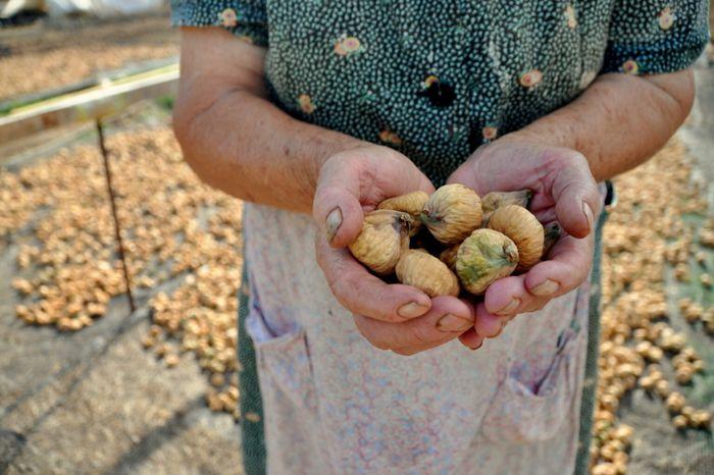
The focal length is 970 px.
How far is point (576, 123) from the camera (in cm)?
63.9
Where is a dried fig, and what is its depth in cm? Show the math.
Position in the image: (485, 259)
Opposite edges: (461, 282), (508, 238)
Size in the image = sqrt((508 - 461)^2 + (282 - 238)^2) = 64 px
Physical size: about 3.7 cm
Distance = focal length * physical size / size in the image = 970 * 3.7 / 64 = 56.1 cm
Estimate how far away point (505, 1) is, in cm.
60.5
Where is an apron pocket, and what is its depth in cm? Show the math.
Position in the image: (283, 364)
Opposite edges: (253, 306), (313, 414)
Size in the image = sqrt((313 - 253)^2 + (414 - 306)^2) = 124 px
Physical size: about 8.9 cm
Distance = focal length * physical size / size in the image = 970 * 8.9 / 124 = 69.6 cm
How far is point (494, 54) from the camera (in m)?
0.606
